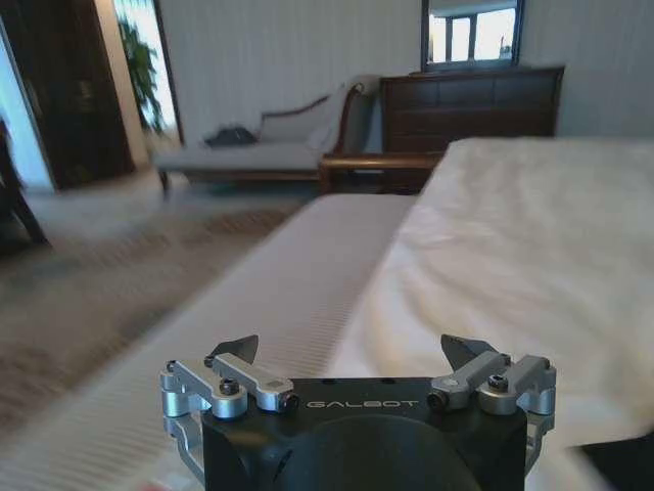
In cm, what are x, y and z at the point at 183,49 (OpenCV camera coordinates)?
(-134.5, -187.0, 370.4)

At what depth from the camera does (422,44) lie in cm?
305.2

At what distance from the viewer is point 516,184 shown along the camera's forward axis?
34.25 inches

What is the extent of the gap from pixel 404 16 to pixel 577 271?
3172 millimetres

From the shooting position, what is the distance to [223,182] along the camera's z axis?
3.931 meters

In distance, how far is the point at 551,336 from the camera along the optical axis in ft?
1.207

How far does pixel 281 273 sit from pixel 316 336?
272 millimetres

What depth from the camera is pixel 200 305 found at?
0.827 m

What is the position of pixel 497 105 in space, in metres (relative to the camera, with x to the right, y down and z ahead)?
(1.124, -0.975, 2.679)

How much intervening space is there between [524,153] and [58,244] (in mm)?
2671

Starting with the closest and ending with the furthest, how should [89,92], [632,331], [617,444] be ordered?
[617,444] → [632,331] → [89,92]

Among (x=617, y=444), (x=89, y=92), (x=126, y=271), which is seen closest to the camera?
(x=617, y=444)

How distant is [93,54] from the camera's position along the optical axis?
397.9cm

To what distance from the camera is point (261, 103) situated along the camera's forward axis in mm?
3666

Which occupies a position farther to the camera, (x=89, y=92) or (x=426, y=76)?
(x=89, y=92)

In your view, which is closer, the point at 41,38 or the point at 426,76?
the point at 426,76

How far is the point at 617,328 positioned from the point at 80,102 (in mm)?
4735

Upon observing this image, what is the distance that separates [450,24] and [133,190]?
311.2cm

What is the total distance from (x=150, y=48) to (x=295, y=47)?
1.876m

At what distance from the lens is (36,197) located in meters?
3.756

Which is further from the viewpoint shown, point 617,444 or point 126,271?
point 126,271

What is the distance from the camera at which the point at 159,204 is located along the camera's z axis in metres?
3.345

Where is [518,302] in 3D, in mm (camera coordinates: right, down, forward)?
(198, 53, 419)
